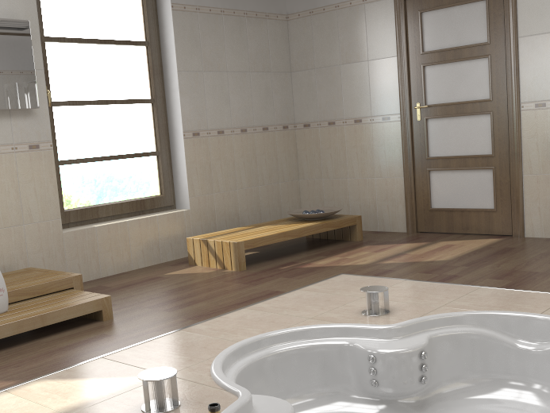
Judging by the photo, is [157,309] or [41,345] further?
[157,309]

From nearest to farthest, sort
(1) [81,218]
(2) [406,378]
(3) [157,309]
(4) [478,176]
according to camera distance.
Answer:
(2) [406,378], (3) [157,309], (1) [81,218], (4) [478,176]

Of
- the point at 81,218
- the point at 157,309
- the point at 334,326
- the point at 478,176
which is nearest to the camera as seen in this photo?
the point at 334,326

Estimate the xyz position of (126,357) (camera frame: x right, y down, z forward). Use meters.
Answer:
(-0.70, 0.72, 3.30)

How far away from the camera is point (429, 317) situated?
3.55 m

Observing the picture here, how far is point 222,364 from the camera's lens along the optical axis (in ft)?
10.1

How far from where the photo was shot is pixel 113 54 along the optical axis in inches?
223

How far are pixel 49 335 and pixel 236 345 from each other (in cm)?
117

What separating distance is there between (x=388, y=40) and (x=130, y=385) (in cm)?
435

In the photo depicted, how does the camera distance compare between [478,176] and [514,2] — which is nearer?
[514,2]

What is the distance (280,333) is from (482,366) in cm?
103

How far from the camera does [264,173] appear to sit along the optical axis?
22.2 ft

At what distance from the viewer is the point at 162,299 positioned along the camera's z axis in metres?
4.46

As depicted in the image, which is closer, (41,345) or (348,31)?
(41,345)

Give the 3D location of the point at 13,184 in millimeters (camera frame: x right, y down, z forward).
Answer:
(-1811, -151, 4805)

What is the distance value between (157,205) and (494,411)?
11.4ft

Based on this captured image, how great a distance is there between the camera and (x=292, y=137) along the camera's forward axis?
23.2 feet

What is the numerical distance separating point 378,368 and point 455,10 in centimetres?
364

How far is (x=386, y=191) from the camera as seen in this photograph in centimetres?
652

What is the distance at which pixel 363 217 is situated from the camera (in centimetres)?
672

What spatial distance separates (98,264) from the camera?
5341mm

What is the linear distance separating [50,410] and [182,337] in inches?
38.4

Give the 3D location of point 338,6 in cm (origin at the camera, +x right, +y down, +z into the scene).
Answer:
(59, -185, 660)
